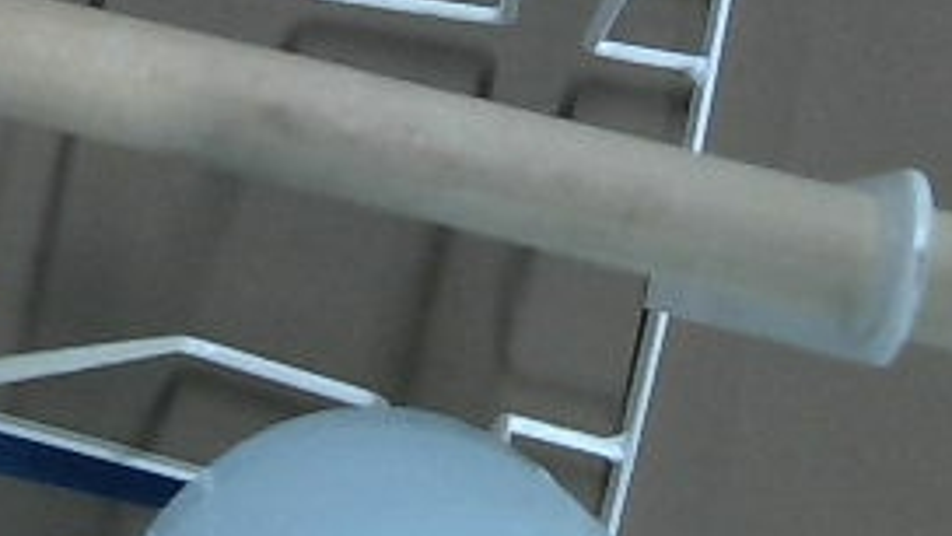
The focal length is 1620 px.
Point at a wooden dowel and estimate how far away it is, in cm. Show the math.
Position in the image: (722, 229)
Edges: (11, 118), (38, 2)
Size in the image = √((38 − 11)² + (118 − 2)²) = 119 px
Actual size ≈ 1.3 cm
Distance = focal length × actual size / size in the image = 1620 × 1.3 / 119 = 17.7 cm
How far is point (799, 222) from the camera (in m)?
0.162
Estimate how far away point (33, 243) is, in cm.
34.2
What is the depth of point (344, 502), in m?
0.161
